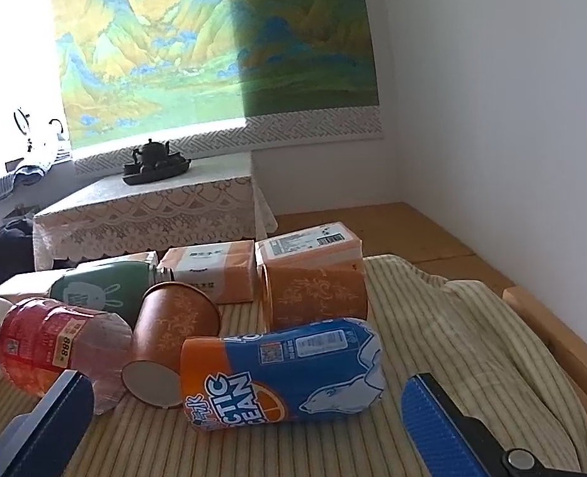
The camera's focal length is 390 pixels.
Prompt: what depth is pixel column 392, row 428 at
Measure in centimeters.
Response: 23.2 centimeters

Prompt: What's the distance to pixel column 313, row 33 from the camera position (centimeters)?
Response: 157.5 centimeters

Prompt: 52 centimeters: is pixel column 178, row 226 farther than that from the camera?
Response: yes

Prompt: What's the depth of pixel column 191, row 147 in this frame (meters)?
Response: 1.684 meters

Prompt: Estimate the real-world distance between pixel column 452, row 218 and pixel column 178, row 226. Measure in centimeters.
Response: 98.9 centimeters

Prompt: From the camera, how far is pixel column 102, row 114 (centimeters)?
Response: 157.9 centimeters

